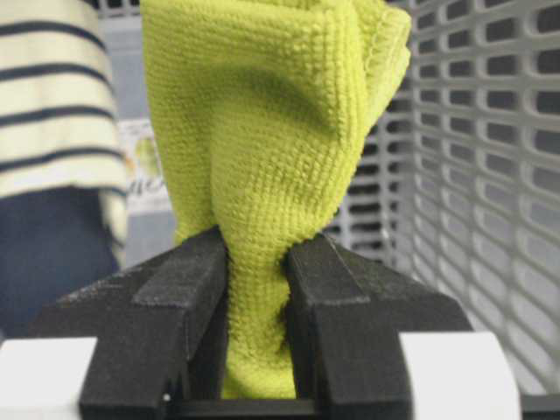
- How far is the spot at (31,43) from me, looking through this camera (inches)?
- Estimated at 10.0 inches.
- Range to the spot at (37,89) (inches)?
- The spot at (37,89) sits about 10.2 inches away.
- Find the distance between the spot at (54,78) and the camera. Report lengths in inches.
- Approximately 10.2 inches.
